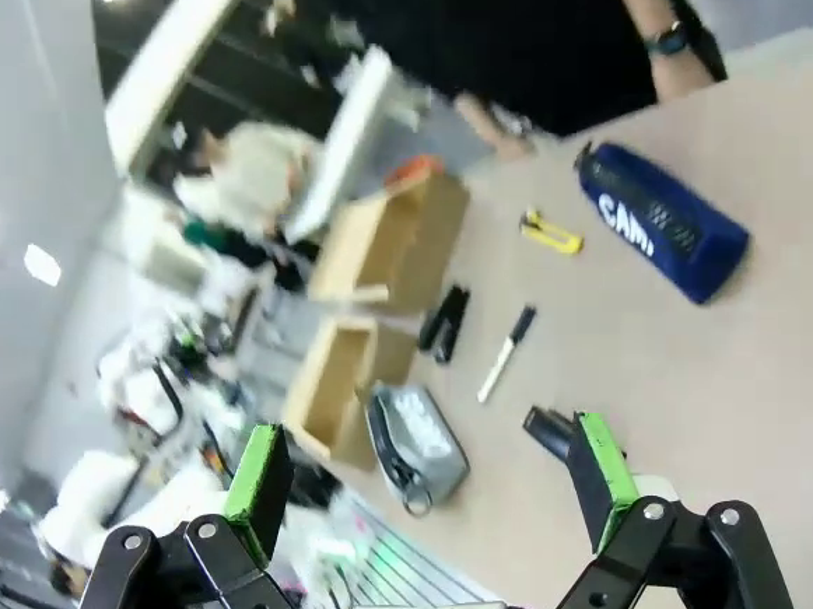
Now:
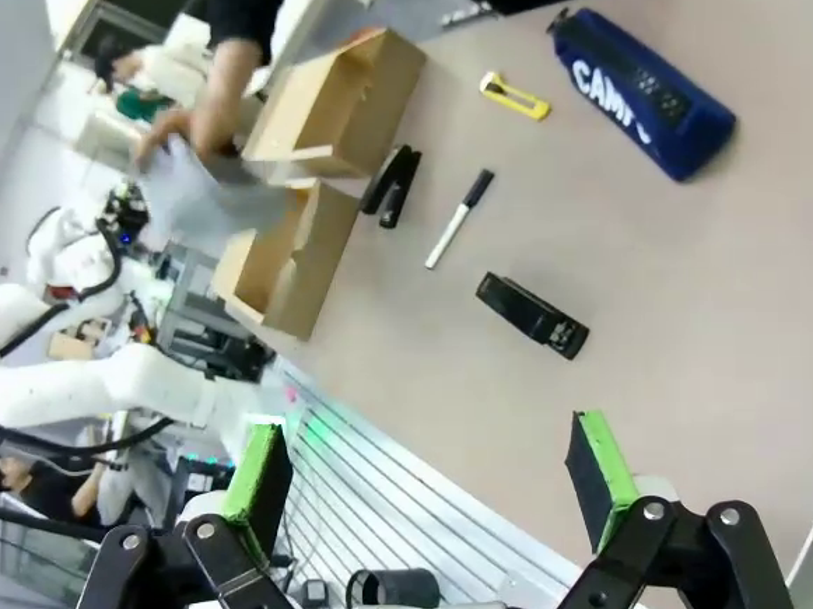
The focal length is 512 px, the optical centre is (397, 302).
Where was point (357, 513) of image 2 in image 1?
out of view
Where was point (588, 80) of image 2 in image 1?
[613, 213]
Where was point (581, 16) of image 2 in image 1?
[601, 151]
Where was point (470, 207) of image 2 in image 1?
[516, 342]
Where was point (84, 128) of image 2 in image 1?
[151, 254]
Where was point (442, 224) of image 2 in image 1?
[492, 360]
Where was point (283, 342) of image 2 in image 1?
[350, 473]
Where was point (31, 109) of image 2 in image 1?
[97, 232]
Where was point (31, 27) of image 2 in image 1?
[95, 154]
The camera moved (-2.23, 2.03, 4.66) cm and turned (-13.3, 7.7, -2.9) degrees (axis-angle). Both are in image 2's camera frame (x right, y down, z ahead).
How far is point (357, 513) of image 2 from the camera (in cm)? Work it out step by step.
In image 1: out of view, so can't triangulate
Estimated depth ≈ 79.8 cm
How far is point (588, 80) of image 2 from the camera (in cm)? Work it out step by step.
In image 1: (613, 213)
Lens distortion: too large to triangulate
Estimated depth ≈ 45.5 cm
